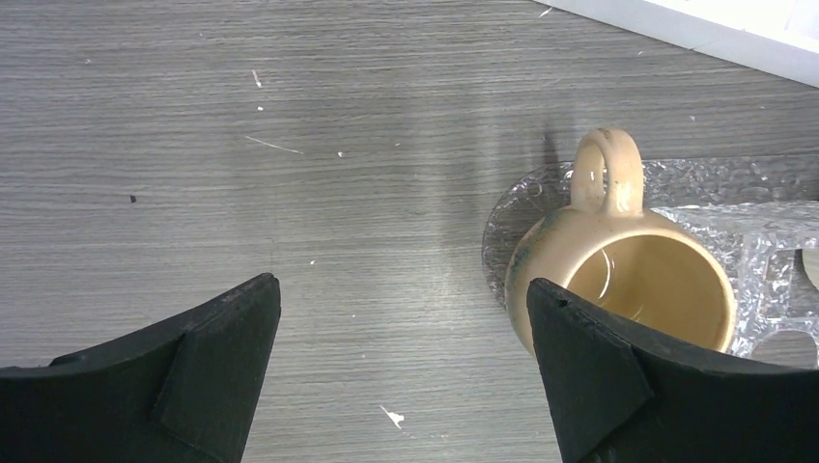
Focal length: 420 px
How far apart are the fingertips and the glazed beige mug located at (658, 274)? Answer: 6.4 inches
